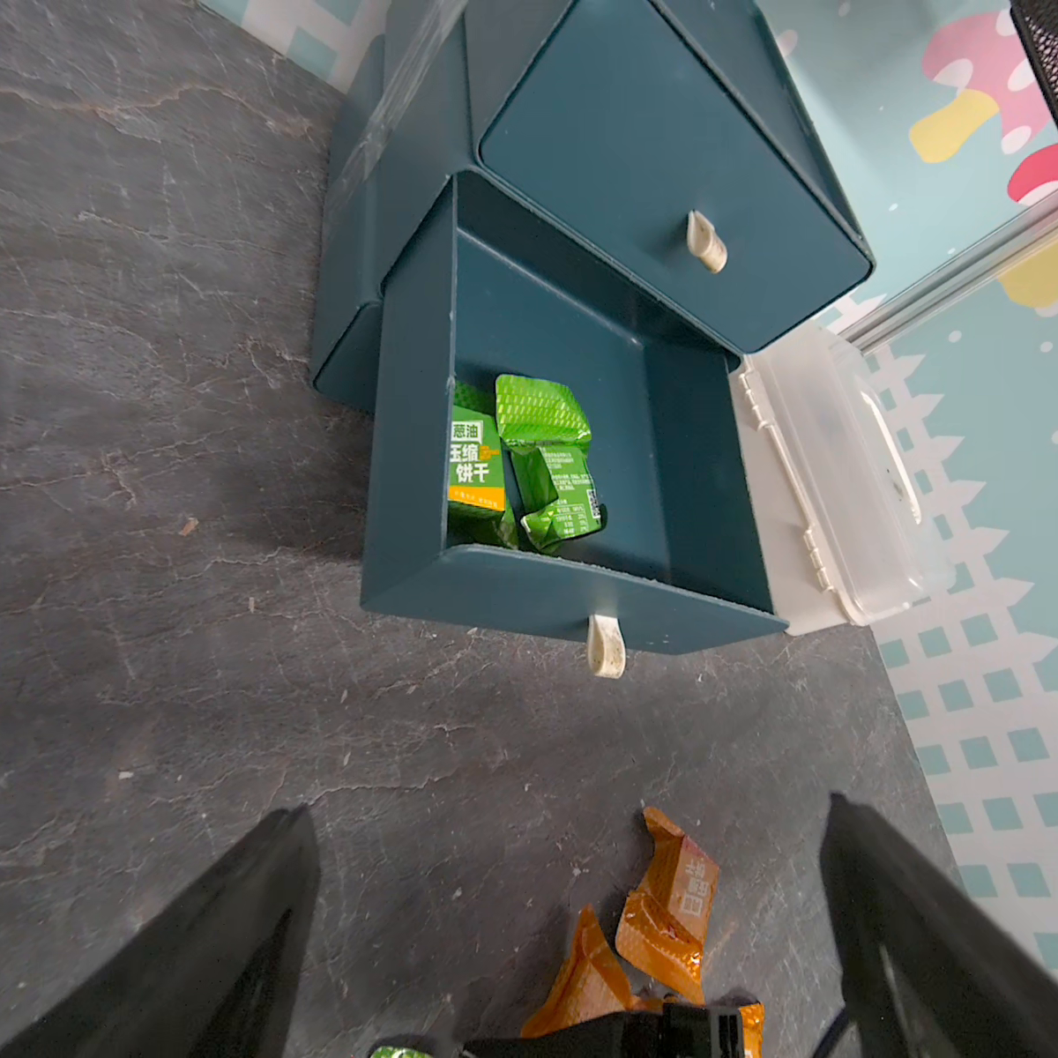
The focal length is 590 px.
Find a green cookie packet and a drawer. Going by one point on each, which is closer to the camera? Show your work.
Green cookie packet: pixel (543, 424), depth ≈ 27.5 cm
Drawer: pixel (625, 141), depth ≈ 21.1 cm
Comparison: 21.1 < 27.5
Answer: drawer
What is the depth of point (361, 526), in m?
0.300
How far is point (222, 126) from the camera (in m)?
0.339
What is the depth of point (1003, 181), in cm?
66.4
